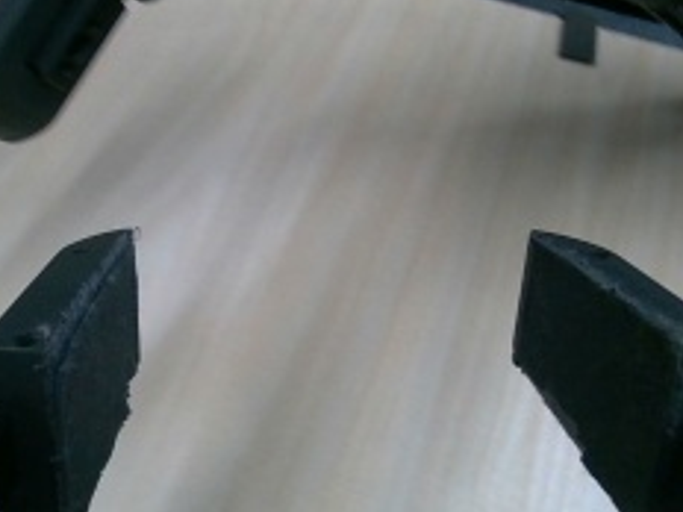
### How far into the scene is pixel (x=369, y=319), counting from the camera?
26.9 centimeters.

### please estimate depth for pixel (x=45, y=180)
28.9 centimeters.

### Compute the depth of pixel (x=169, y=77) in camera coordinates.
33.8 centimeters.

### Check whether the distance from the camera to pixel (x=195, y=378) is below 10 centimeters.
Nope.

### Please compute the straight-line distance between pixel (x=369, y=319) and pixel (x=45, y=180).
16.4 centimeters.

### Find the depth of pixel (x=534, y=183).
32.4 centimeters.

